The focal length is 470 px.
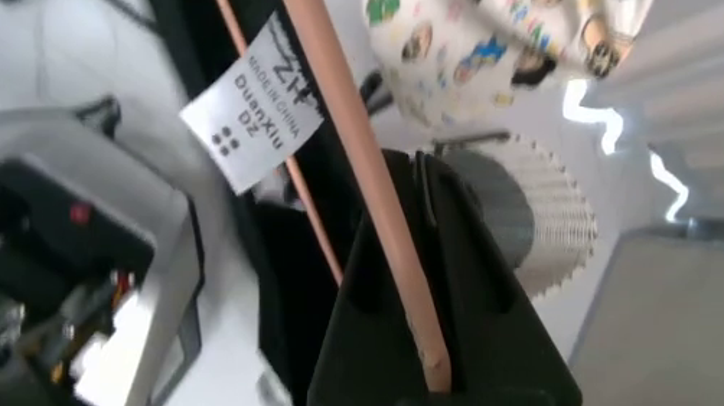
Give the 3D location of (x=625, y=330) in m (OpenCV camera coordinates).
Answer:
(0.746, 0.362, 1.308)

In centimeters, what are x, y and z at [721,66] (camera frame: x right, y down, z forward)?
(92.2, -34.9, 114.3)

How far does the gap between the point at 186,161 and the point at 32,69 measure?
35.8 centimetres

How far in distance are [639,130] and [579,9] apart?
142.4cm

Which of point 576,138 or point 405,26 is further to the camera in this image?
point 576,138

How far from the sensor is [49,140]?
0.772 meters

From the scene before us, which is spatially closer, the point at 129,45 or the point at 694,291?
the point at 129,45

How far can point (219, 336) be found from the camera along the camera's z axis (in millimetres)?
1090

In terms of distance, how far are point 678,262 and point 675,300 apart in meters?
0.115

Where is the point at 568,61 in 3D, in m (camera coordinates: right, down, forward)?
(0.153, -0.105, 0.334)

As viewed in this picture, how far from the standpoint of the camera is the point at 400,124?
124.4cm

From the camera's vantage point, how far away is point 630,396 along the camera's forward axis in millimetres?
1201

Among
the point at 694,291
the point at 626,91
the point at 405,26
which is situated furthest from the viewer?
the point at 626,91

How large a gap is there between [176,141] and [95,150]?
277mm

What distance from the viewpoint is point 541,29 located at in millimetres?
350

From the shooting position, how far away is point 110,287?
2.949 feet

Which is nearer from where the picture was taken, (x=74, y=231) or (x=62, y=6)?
(x=74, y=231)

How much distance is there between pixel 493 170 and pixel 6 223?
0.931 meters

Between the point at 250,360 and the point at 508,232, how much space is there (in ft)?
2.209

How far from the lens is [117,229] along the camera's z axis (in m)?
0.799

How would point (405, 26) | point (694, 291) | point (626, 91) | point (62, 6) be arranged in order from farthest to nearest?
point (626, 91), point (694, 291), point (62, 6), point (405, 26)

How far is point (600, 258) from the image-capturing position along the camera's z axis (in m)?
1.465

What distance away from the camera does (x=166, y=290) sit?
0.820 m
